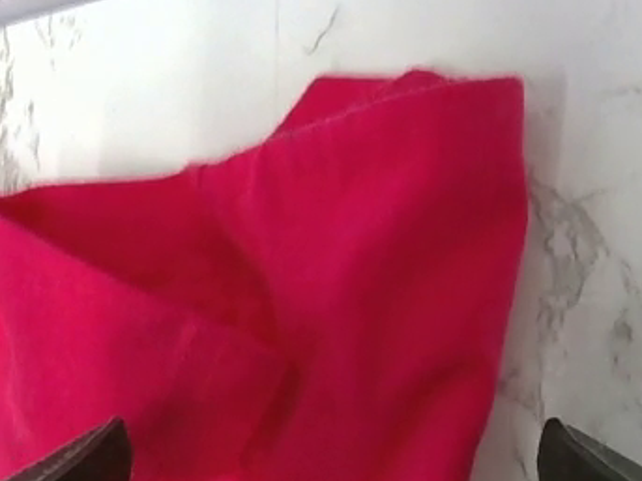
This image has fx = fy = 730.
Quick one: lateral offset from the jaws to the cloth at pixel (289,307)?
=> 10 mm left
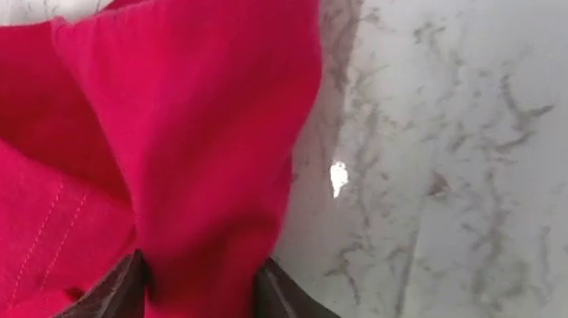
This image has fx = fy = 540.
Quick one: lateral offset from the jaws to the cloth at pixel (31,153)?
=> 48 mm left
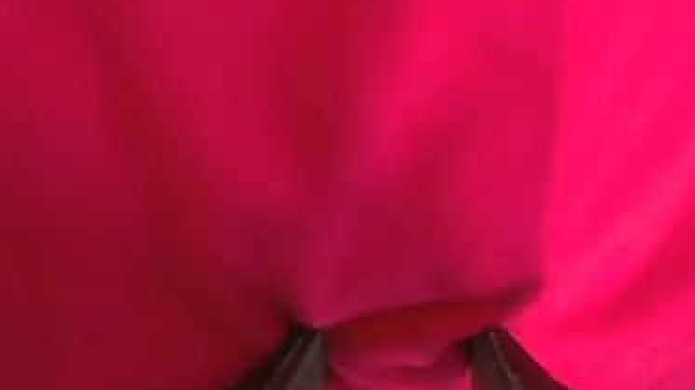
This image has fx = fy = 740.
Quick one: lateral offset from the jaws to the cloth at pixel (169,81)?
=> 32 mm left
